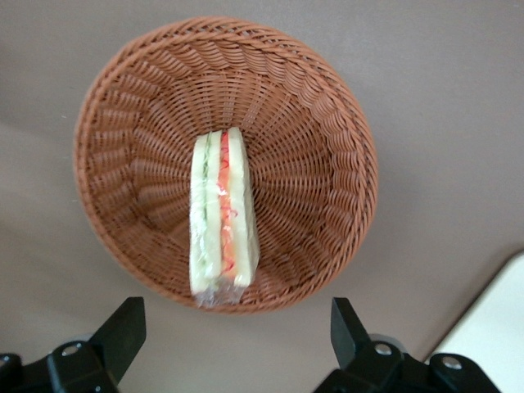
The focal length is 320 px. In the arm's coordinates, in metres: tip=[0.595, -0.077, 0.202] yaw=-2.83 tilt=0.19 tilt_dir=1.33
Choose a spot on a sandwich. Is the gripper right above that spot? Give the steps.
Sandwich: at (220, 214)
Going straight down, the gripper lands at: (269, 193)
Gap right in the image: about -0.035 m
Gap up in the image: about 0.005 m (as if seen from straight overhead; perspective puts the point's pixel below the landing spot)
Image right, in the arm's axes = (cos(yaw), sin(yaw)) = (cos(-2.83), sin(-2.83)) = (-0.952, -0.307)
Image up, in the arm's axes = (-sin(yaw), cos(yaw)) = (0.307, -0.952)
Move = gap right * image right + gap up * image up = -0.035 * (-0.952, -0.307) + 0.005 * (0.307, -0.952) = (0.035, 0.006) m
New position = tip + move = (0.595, -0.077) + (0.035, 0.006) = (0.630, -0.071) m
Length of the move = sqrt(0.035^2 + 0.006^2) = 0.036 m
Lined up (within 0.02 m)? 0.036 >= 0.02, so no
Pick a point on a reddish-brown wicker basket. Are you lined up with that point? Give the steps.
Reddish-brown wicker basket: at (315, 188)
Going straight down, the gripper lands at: (269, 193)
Gap right in the image: about 0.050 m
Gap up in the image: about 0.004 m
Image right, in the arm's axes = (cos(yaw), sin(yaw)) = (cos(-2.83), sin(-2.83)) = (-0.952, -0.307)
Image up, in the arm's axes = (-sin(yaw), cos(yaw)) = (0.307, -0.952)
Move = gap right * image right + gap up * image up = 0.050 * (-0.952, -0.307) + 0.004 * (0.307, -0.952) = (-0.046, -0.019) m
New position = tip + move = (0.595, -0.077) + (-0.046, -0.019) = (0.549, -0.096) m
Length of the move = sqrt((-0.046)^2 + (-0.019)^2) = 0.050 m
Lined up (within 0.02 m)? 0.050 >= 0.02, so no
